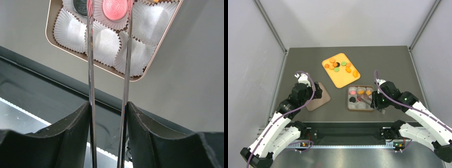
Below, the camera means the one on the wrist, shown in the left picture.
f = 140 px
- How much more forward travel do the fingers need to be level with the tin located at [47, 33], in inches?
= 5.5
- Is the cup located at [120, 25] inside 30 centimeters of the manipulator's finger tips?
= Yep
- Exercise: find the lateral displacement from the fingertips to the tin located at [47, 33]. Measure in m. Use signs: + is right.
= -0.107
